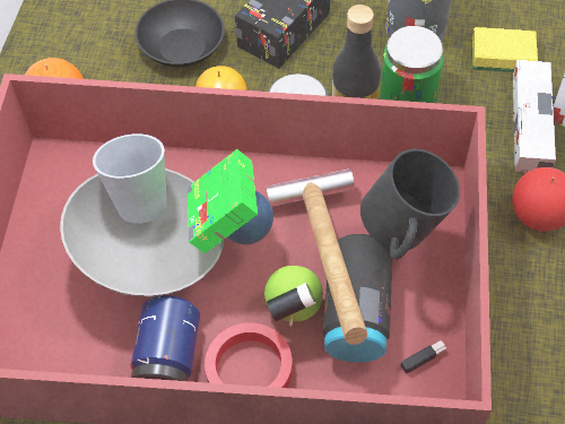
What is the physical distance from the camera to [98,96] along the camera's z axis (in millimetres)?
1227

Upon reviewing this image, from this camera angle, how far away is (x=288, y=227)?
122.9 centimetres

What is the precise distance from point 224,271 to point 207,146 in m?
0.191

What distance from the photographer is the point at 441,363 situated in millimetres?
1122

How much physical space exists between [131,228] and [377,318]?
332 mm

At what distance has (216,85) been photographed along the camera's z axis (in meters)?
1.282

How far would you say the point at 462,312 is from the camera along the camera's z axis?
1157mm

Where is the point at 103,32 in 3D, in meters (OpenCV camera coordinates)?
(-0.260, -0.261, 1.421)

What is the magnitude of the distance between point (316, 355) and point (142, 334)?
0.205 meters

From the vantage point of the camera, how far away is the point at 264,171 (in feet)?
4.193

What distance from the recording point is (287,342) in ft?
3.748

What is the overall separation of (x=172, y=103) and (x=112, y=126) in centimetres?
10.2

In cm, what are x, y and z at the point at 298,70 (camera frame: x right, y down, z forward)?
(2.4, -20.2, 137.6)

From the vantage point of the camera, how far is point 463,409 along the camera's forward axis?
38.22 inches
